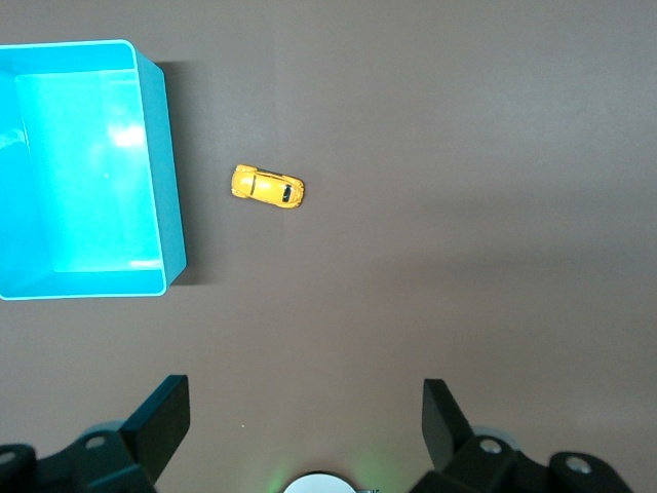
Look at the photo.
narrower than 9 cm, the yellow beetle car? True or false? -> True
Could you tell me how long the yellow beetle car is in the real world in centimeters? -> Roughly 10.6 cm
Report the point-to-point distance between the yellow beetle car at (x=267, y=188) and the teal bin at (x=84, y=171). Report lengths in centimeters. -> Roughly 28.6 cm
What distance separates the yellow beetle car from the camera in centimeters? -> Roughly 56.9 cm
